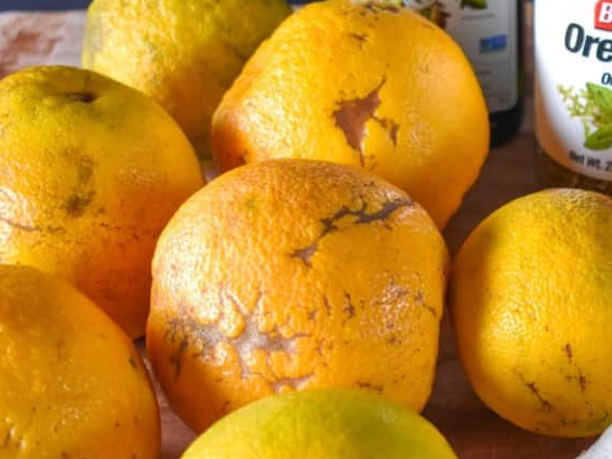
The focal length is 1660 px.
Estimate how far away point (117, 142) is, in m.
0.438
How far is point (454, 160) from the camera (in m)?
0.471
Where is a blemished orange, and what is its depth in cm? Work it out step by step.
Position in the image: (295, 290)
Edges: (149, 317), (446, 262)
Size in pixels = √((446 − 149)² + (317 − 262)²) = 302 px
Real size ≈ 7.3 cm
Depth = focal length × real size ÷ size in pixels = 1660 × 7.3 ÷ 302 = 40.1 cm
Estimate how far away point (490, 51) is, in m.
0.542
